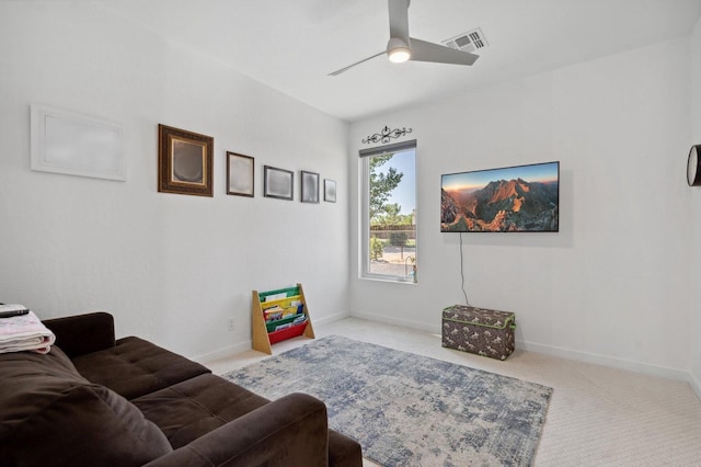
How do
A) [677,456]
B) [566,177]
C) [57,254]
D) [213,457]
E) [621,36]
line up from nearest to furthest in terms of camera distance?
1. [213,457]
2. [677,456]
3. [57,254]
4. [621,36]
5. [566,177]

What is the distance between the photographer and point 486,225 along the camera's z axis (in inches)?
135

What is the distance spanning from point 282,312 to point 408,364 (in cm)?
138

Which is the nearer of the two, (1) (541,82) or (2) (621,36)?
(2) (621,36)

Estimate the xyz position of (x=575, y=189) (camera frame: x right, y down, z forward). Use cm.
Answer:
(205, -40, 302)

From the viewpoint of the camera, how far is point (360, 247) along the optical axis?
459 cm

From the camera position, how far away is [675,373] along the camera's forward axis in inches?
103

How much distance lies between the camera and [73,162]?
2184 mm

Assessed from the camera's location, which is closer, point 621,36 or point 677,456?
point 677,456

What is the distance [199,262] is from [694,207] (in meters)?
3.94

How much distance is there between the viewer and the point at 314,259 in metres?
4.07

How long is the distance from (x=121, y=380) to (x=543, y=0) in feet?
10.8

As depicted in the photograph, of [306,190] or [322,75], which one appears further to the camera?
[306,190]

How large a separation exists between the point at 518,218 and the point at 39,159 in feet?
12.3

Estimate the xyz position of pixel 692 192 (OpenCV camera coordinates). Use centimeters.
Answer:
(258, -31, 251)

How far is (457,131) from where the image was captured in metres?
3.71

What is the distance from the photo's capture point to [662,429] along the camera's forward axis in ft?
6.42

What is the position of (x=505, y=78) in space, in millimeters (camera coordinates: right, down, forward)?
(1530, -1530, 3281)

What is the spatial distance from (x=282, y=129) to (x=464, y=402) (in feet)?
10.1

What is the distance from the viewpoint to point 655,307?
2.70 metres

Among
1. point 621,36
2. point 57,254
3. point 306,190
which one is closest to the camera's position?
point 57,254

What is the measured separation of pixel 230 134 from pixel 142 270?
1.43 metres

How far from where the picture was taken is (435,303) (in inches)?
152
